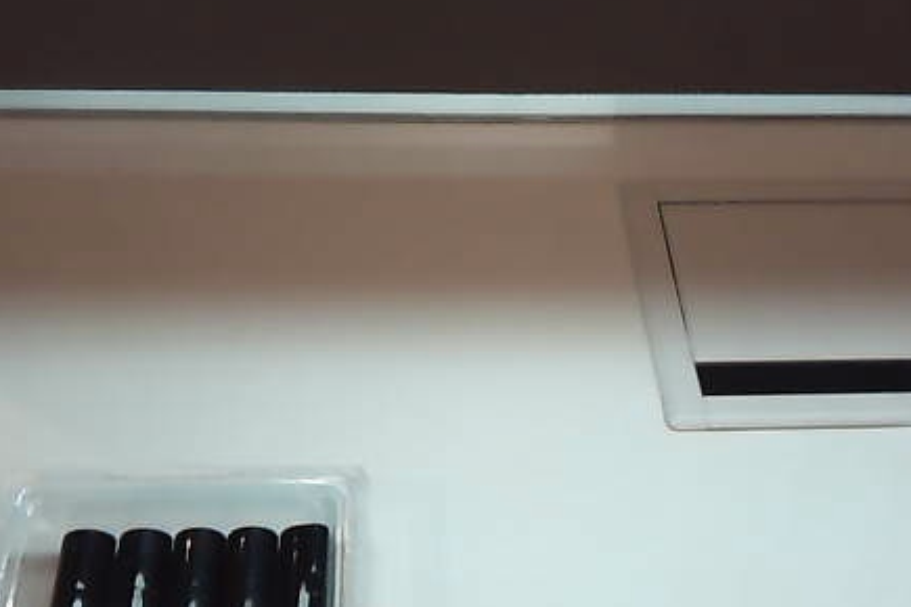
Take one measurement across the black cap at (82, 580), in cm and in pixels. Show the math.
True size ≈ 1.5 cm
Opposite edges: (54, 576), (106, 585)
Size in pixels = sqrt((106 - 54)^2 + (585 - 576)^2) = 53 px
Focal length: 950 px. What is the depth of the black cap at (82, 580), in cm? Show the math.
Distance = focal length * true size / size in pixels = 950 * 1.5 / 53 = 26.9 cm
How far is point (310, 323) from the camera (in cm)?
34.5
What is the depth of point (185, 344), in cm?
33.7
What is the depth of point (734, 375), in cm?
34.4
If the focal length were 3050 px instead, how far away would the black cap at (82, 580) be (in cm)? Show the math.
Distance = focal length * true size / size in pixels = 3050 * 1.5 / 53 = 86.3 cm
